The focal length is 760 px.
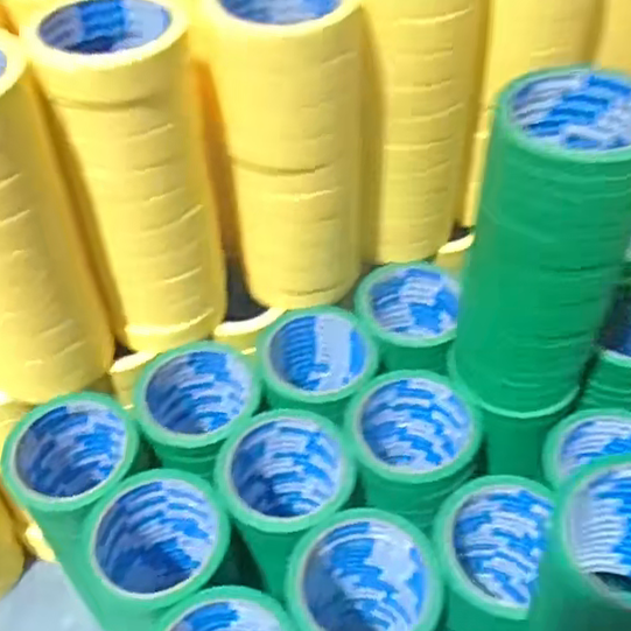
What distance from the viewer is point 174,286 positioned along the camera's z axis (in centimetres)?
55.7

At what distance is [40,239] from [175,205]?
0.305 ft

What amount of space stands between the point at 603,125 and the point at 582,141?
19mm

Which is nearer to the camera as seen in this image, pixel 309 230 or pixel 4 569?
pixel 309 230

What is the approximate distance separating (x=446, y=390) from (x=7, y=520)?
0.406 metres

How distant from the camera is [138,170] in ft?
1.594

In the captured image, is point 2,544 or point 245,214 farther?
point 2,544

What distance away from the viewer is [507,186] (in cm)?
42.8

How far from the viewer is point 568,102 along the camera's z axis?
1.474 feet

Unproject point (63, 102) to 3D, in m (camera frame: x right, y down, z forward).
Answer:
(-0.146, -0.123, 0.437)

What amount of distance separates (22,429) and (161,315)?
0.417ft

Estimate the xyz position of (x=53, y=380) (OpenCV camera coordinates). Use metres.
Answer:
(-0.195, 0.048, 0.561)

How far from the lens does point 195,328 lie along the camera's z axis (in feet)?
1.948

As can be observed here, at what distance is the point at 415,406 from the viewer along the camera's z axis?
0.585m

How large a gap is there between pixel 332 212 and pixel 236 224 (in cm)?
7.5

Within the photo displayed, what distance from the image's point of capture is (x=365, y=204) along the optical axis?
1.947ft

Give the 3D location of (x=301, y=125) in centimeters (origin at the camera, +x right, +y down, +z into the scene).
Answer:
(-0.9, -12.8, 50.9)

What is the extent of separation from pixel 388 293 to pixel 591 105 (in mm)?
256

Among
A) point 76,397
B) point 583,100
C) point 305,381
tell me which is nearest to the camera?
point 583,100

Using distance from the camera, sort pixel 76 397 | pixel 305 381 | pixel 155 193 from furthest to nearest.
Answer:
pixel 305 381 → pixel 76 397 → pixel 155 193

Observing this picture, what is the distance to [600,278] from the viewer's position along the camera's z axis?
1.505ft

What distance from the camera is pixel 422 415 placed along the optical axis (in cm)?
58.7

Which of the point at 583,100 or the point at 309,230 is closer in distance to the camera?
the point at 583,100
